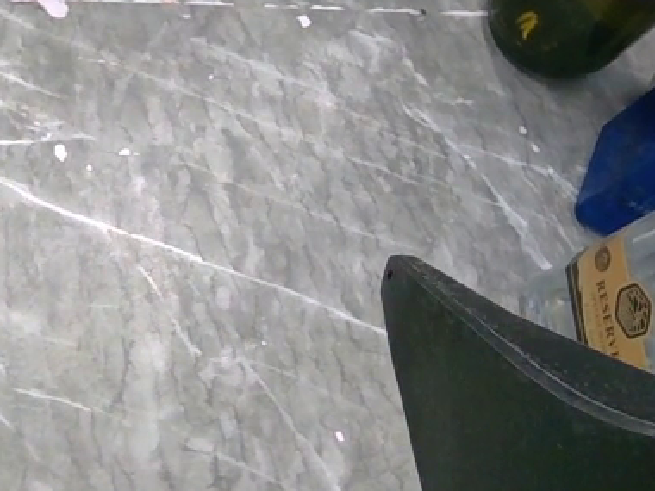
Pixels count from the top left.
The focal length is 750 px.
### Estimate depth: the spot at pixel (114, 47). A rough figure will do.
346 mm.

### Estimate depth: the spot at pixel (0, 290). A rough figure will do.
297 mm.

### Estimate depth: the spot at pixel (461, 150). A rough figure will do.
379 mm.

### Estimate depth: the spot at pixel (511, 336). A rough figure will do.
105 mm.

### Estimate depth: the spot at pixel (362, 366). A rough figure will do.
331 mm.

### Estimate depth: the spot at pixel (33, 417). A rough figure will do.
286 mm.

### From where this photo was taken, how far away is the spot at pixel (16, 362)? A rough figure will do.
290 mm.

